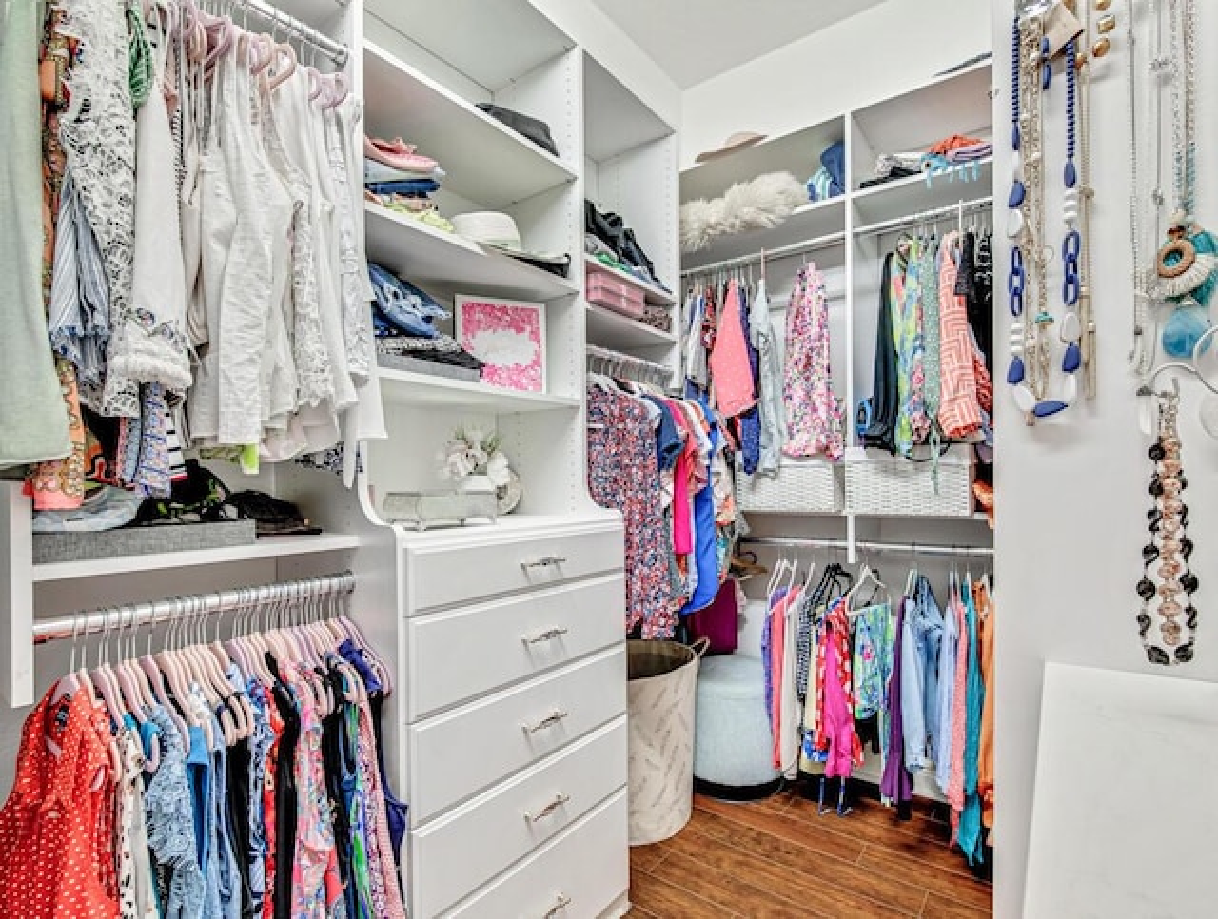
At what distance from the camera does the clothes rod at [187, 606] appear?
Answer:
49.1 inches
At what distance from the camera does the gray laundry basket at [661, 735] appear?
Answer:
81.7 inches
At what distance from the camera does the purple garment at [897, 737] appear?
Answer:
81.5 inches
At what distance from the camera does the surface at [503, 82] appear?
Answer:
81.5 inches
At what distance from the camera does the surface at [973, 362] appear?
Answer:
74.9 inches
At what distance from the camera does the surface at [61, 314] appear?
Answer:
40.5 inches
